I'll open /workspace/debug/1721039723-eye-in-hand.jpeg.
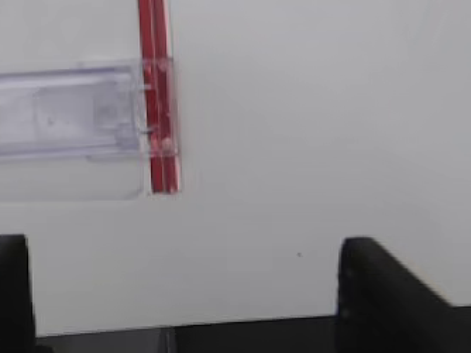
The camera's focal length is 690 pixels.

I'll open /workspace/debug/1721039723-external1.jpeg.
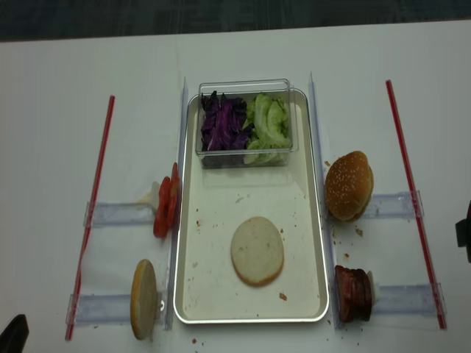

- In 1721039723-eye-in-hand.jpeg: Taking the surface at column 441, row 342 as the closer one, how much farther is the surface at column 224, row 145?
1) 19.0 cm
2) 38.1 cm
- 1
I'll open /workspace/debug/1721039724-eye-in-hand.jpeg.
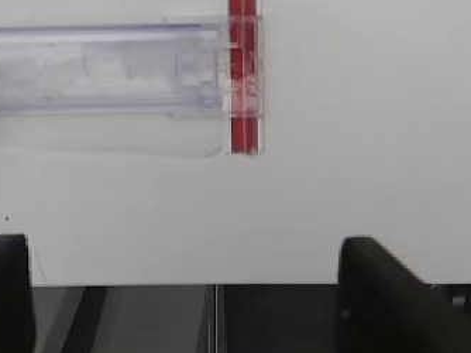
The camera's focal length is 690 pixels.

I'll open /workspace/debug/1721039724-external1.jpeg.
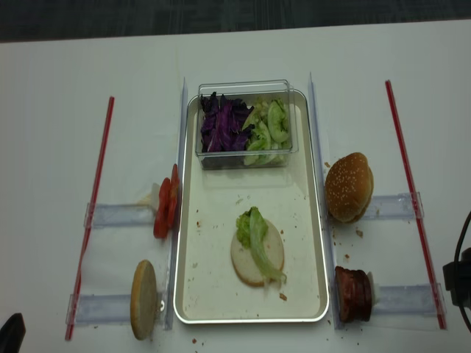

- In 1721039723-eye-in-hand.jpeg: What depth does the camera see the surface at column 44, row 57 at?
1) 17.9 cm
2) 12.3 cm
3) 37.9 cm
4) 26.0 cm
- 4
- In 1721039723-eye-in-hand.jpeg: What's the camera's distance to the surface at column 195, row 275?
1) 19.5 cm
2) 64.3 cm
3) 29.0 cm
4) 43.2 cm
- 3
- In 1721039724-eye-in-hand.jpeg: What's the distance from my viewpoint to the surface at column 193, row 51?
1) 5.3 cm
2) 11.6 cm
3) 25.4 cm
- 3
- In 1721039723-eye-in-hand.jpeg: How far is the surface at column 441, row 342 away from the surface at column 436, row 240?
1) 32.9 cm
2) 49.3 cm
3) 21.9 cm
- 3
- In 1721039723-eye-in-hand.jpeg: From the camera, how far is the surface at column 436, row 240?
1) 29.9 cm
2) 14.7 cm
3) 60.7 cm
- 1
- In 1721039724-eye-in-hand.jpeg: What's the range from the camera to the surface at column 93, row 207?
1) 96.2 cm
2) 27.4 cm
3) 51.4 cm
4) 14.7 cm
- 2
